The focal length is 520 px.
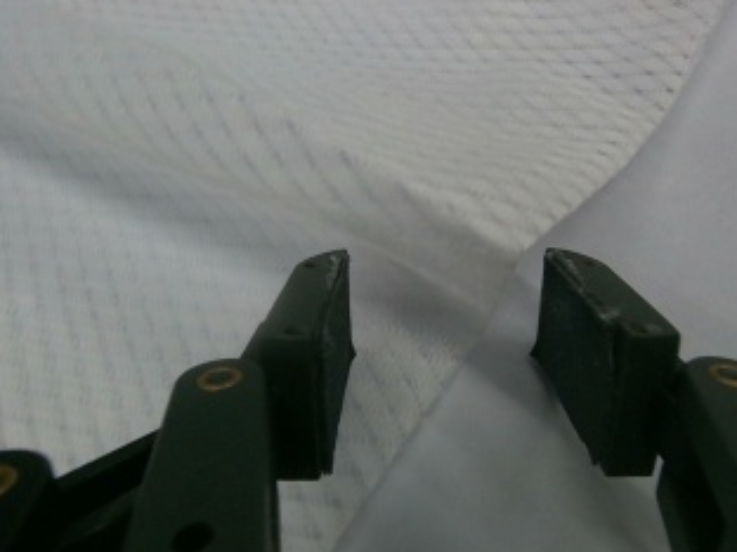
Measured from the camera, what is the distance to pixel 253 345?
2.86 inches

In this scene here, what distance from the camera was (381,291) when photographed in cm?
10.4

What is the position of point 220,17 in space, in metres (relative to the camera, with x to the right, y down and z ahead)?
(-0.049, -0.087, 0.177)

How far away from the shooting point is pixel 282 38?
16.7cm

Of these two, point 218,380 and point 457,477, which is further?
point 457,477

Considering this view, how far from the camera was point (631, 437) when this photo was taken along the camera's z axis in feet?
0.225

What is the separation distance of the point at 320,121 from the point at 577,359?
0.100 m

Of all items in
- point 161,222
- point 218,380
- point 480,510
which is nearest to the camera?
point 218,380

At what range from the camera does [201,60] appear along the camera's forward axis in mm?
166

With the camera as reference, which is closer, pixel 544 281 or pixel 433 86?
pixel 544 281

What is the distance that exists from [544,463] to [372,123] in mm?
97

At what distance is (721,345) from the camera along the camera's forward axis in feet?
0.329

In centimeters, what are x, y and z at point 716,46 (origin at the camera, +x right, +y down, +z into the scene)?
(9.4, -6.2, 12.9)

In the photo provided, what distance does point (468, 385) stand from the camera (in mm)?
109

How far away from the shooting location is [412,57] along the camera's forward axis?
0.507 feet

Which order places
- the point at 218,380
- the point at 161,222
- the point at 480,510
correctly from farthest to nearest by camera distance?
the point at 161,222 > the point at 480,510 > the point at 218,380

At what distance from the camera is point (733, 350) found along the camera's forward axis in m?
0.099

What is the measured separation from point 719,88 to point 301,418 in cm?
13.1

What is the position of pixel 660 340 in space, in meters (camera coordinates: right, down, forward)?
(0.038, 0.009, 0.064)

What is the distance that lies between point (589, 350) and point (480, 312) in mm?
27

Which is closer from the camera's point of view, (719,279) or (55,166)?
(719,279)

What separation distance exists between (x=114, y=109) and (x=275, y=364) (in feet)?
0.422

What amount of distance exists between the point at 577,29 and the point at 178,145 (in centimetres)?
11.8
